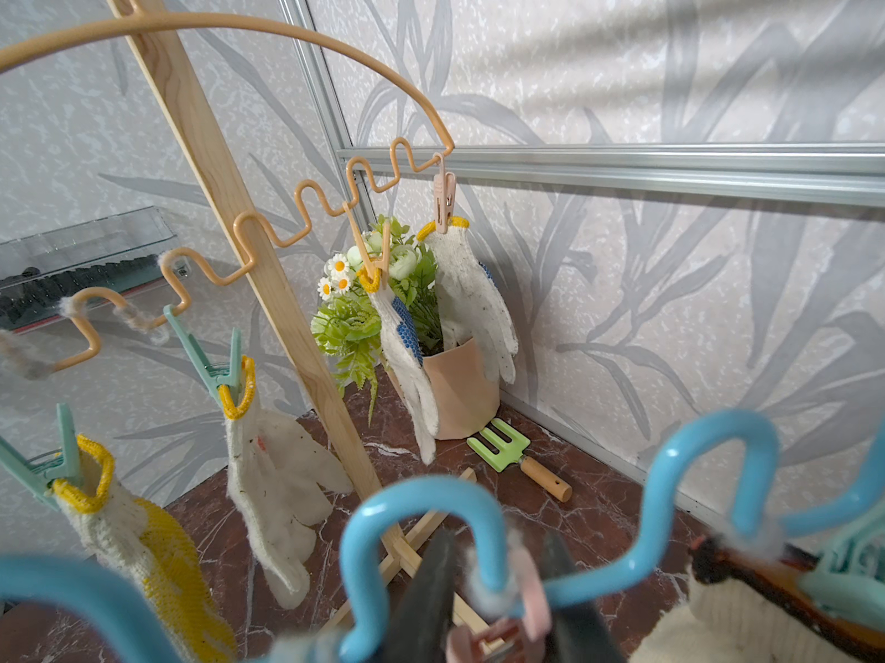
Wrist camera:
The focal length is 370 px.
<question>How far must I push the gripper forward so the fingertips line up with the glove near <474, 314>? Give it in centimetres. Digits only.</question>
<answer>36.5</answer>
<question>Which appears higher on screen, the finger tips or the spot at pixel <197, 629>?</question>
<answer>the finger tips</answer>
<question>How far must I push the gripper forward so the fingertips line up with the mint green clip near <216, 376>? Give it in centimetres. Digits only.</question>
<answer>15.5</answer>
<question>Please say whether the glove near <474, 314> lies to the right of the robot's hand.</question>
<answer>no</answer>
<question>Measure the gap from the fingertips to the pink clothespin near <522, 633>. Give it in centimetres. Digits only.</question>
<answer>2.3</answer>
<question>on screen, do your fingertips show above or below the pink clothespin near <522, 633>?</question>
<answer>above</answer>
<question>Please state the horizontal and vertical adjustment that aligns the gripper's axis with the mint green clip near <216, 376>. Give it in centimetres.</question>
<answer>left 19.4; down 5.3</answer>
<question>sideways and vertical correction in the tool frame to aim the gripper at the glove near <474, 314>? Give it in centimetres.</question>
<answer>left 2.7; down 10.0</answer>
